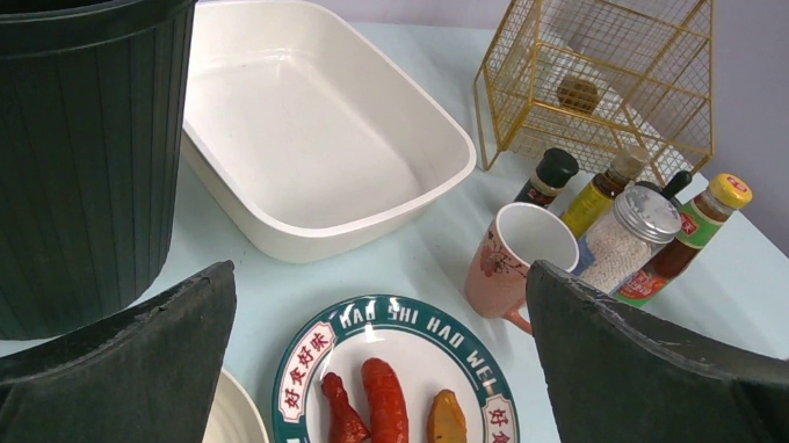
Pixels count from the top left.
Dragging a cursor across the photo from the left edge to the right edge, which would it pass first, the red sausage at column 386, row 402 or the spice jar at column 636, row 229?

the red sausage

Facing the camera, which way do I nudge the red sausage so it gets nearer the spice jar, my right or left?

left

